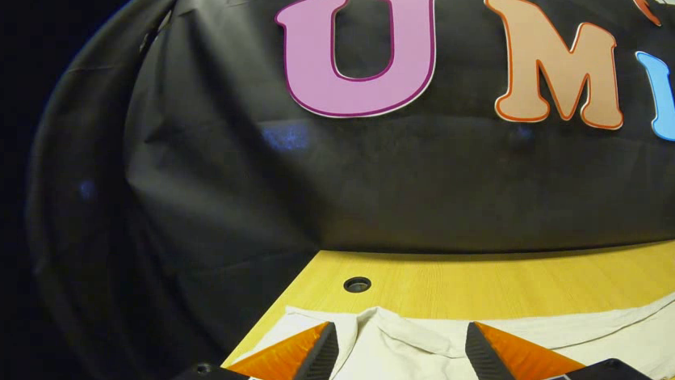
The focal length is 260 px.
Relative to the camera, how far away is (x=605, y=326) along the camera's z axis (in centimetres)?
16.9

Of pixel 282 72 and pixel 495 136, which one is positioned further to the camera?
pixel 282 72

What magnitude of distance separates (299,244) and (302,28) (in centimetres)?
54.8

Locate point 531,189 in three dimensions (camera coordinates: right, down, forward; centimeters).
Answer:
(36.7, -1.0, 39.4)

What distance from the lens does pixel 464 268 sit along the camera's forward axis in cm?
47.4

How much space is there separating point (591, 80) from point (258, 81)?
66.0 cm

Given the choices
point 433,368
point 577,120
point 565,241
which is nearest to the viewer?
point 433,368

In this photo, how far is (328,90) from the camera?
442 millimetres

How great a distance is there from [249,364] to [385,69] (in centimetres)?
45.7

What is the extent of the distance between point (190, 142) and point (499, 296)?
0.74m

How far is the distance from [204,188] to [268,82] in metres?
0.30

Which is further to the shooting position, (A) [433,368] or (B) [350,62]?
(B) [350,62]

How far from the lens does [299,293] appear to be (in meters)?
0.48

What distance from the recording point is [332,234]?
23.58 inches

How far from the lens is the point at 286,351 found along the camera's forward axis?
0.329 feet

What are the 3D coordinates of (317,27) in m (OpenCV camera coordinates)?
(-0.063, -0.350, 0.404)

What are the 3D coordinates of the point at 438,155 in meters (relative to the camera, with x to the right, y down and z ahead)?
(0.177, -0.073, 0.431)

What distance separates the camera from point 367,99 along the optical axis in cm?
42.8

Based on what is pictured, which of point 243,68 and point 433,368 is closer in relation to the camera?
point 433,368

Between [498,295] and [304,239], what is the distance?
45.6 centimetres

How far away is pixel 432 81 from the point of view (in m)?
0.38

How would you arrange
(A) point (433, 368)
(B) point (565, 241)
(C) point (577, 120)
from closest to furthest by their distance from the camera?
(A) point (433, 368), (C) point (577, 120), (B) point (565, 241)

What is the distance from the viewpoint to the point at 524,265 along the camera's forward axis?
1.392 ft
